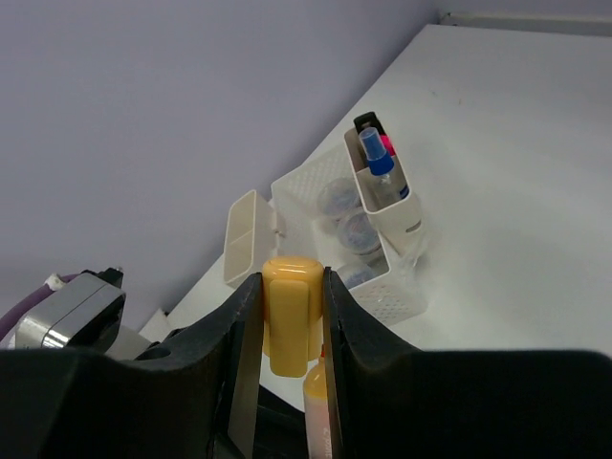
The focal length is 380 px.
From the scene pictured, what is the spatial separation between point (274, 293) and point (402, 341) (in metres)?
0.062

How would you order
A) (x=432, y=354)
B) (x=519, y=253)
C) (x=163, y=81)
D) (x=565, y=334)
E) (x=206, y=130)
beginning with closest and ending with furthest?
(x=432, y=354) → (x=565, y=334) → (x=519, y=253) → (x=163, y=81) → (x=206, y=130)

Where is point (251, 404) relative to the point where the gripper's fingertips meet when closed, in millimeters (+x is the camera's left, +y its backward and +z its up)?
(11, 45, -28)

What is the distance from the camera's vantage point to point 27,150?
47.1cm

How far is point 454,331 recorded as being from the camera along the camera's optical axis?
37.7 centimetres

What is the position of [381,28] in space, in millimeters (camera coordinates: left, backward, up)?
(-124, -638, 347)

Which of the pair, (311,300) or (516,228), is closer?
(311,300)

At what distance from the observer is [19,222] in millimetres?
504

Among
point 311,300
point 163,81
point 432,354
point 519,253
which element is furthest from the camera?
point 163,81

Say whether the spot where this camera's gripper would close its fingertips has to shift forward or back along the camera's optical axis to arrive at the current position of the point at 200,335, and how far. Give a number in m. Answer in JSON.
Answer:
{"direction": "back", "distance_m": 0.062}

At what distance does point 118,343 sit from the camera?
21.2cm

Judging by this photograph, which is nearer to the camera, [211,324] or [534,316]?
[211,324]

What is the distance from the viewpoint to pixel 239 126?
1.957ft

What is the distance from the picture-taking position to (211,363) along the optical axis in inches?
2.67

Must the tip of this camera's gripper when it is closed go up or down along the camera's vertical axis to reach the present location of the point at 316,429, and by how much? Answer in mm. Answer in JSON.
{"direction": "down", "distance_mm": 80}

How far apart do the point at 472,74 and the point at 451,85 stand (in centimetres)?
3.1

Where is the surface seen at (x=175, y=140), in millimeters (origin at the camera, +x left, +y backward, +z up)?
(196, -557, 136)

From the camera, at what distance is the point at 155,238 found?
615 millimetres

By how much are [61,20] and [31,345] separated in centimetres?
43.4

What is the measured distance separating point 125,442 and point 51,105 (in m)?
0.545

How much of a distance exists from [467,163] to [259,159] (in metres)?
0.331

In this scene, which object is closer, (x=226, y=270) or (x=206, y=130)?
(x=226, y=270)

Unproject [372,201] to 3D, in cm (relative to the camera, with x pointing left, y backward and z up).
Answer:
(-6.1, -35.6, 2.9)

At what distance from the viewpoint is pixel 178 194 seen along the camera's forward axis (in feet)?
1.967

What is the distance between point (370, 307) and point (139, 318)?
47.4 centimetres

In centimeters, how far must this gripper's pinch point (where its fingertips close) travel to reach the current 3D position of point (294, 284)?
1.4

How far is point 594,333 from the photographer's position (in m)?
0.313
